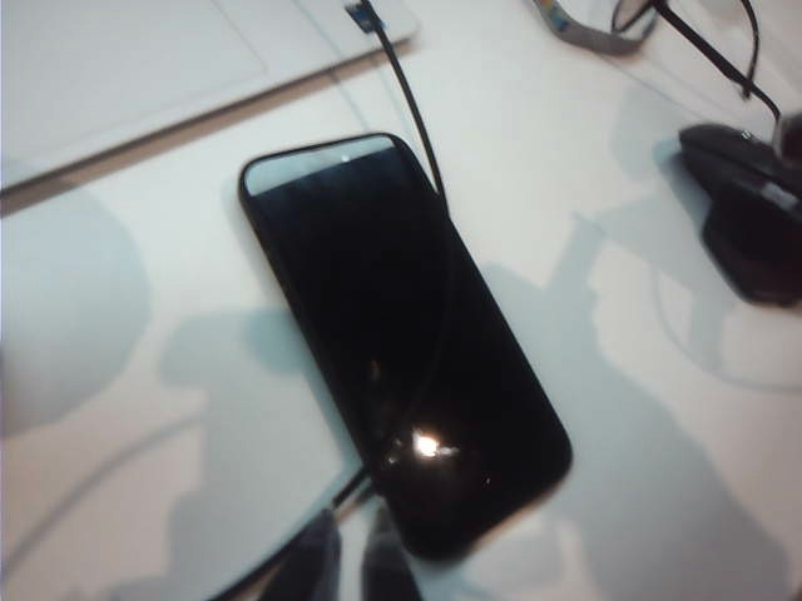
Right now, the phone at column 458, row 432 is 12.3 cm from the gripper tips.
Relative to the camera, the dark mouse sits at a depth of 31.4 cm.
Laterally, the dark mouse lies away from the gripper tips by 19.5 cm right.
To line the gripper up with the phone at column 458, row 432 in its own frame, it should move 2.6 cm right and 6.8 cm down.
